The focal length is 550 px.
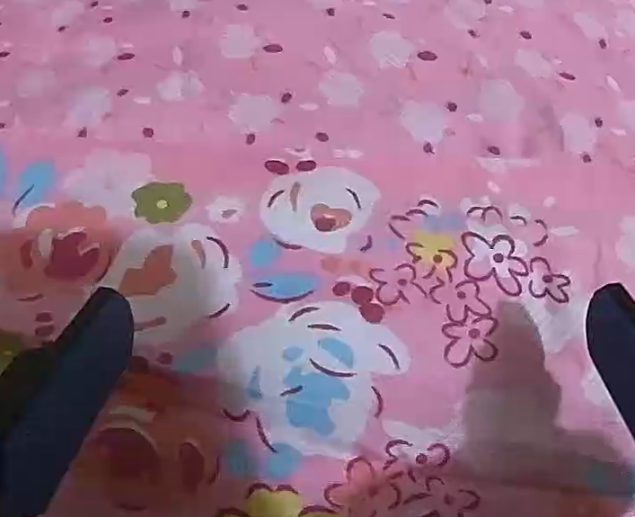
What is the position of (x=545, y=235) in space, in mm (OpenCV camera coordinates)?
(62, -5, 143)

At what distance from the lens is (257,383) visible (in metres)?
0.124

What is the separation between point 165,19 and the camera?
0.606ft

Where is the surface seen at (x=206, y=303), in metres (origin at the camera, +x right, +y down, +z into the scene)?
(-0.027, 0.011, 0.133)

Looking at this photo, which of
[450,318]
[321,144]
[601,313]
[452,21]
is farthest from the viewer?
[452,21]

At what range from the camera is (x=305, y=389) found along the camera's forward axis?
123mm

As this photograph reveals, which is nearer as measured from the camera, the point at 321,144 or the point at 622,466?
the point at 622,466

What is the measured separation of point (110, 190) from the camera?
0.484 feet

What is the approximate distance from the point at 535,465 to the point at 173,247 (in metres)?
0.102

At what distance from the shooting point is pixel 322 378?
12.5 centimetres

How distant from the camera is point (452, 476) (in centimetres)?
11.4

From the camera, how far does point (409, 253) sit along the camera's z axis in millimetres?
141

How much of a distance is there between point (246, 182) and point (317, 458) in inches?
2.94

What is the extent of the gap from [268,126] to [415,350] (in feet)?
0.256

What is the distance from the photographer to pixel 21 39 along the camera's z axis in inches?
7.03

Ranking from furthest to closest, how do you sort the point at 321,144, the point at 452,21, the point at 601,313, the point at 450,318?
the point at 452,21
the point at 321,144
the point at 450,318
the point at 601,313

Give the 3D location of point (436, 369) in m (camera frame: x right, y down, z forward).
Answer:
(0.027, 0.026, 0.126)

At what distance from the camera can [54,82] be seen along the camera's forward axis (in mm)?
168

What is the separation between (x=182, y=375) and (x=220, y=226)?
41 mm

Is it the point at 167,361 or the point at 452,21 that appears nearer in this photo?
the point at 167,361

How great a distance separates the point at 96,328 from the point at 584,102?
163 mm

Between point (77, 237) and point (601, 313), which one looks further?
point (77, 237)

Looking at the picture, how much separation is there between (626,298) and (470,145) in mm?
75
